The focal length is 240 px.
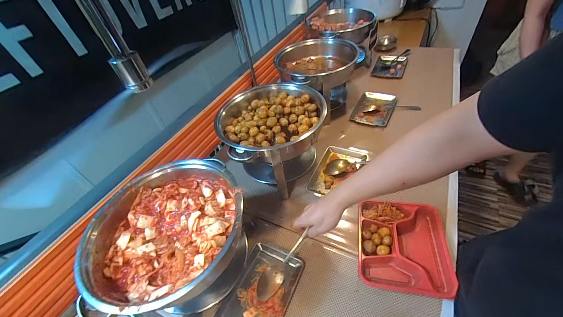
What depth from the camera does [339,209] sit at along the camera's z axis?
46.4 centimetres

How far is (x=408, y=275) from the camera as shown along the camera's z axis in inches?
20.23

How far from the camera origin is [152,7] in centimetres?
167.1

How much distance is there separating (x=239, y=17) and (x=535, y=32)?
6.876ft

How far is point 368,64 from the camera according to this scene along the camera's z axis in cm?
121.1

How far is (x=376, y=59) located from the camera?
3.981 feet

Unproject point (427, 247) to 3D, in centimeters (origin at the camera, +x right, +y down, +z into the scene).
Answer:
(33.8, 20.6, 55.6)

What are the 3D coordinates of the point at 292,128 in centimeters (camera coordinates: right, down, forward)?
(3.2, -8.9, 70.0)

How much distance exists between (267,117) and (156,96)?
1.57m

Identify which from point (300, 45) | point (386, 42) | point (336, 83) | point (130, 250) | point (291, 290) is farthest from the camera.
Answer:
point (386, 42)

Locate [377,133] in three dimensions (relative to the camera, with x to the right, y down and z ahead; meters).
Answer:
(0.337, -0.088, 0.844)

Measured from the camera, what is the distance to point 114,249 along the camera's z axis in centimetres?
49.2

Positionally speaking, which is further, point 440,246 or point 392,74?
point 392,74

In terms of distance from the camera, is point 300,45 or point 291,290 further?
point 300,45

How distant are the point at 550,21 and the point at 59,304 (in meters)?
1.85

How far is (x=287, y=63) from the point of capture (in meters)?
1.00

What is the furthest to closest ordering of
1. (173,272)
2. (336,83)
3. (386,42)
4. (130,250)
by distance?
(386,42), (336,83), (130,250), (173,272)

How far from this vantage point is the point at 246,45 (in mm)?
2552

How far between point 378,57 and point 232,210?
1.11 m

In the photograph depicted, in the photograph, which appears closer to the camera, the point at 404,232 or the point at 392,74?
the point at 404,232

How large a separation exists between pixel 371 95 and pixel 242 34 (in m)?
1.91

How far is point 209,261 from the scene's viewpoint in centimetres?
44.6

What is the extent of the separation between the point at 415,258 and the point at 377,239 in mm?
84
